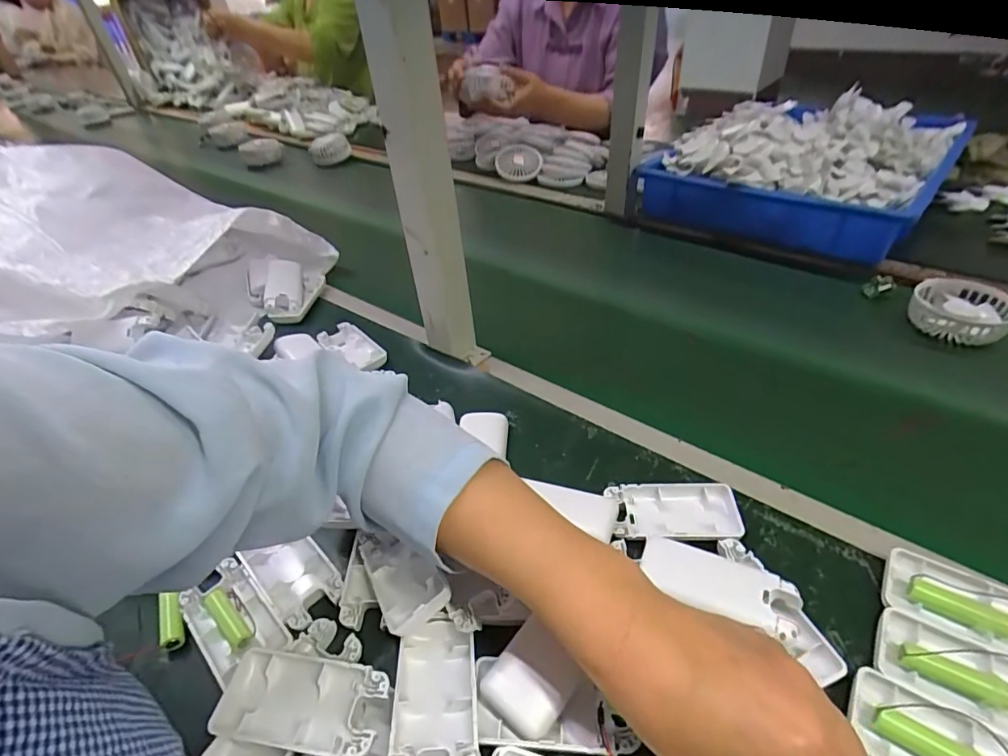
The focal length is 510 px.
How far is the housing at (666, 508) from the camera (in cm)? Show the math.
Endpoints: (614, 529), (745, 528)
Physical size ≈ 9.8 cm
Apparent size = sqrt((745 - 614)^2 + (529 - 528)^2) = 131 px
Depth = focal length * physical size / apparent size = 510 * 9.8 / 131 = 38.2 cm
